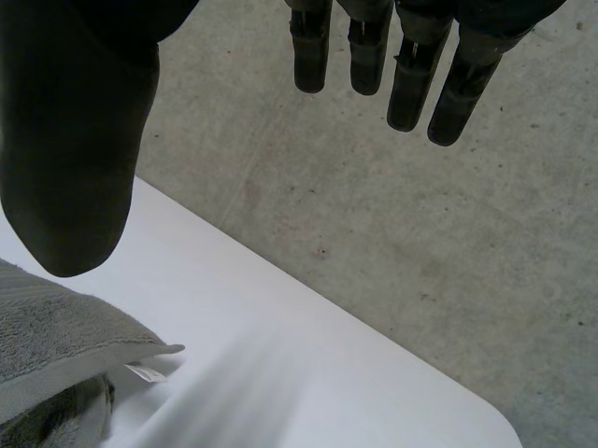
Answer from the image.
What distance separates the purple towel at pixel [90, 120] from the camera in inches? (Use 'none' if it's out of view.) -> none
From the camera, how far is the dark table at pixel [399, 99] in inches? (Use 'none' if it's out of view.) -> none
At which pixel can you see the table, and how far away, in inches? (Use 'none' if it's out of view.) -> [327, 374], 19.4 in
